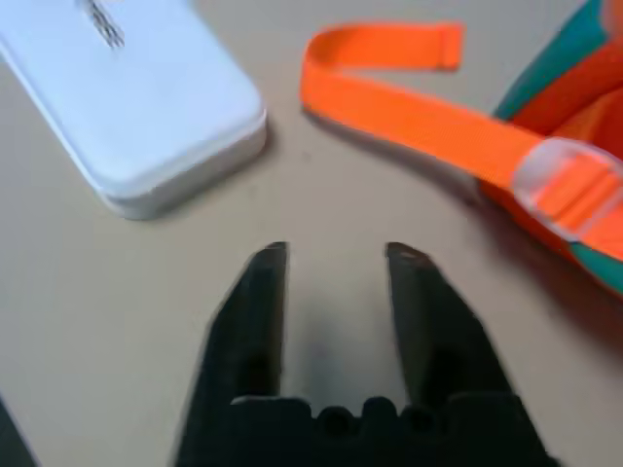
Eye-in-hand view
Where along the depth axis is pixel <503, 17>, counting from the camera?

roughly 0.264 meters

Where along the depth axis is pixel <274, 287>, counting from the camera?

roughly 0.095 meters

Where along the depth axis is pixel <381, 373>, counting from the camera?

roughly 0.170 meters

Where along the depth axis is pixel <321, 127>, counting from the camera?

roughly 0.211 meters

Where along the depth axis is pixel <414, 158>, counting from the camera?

roughly 0.214 meters

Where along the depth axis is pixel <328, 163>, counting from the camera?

roughly 0.203 meters

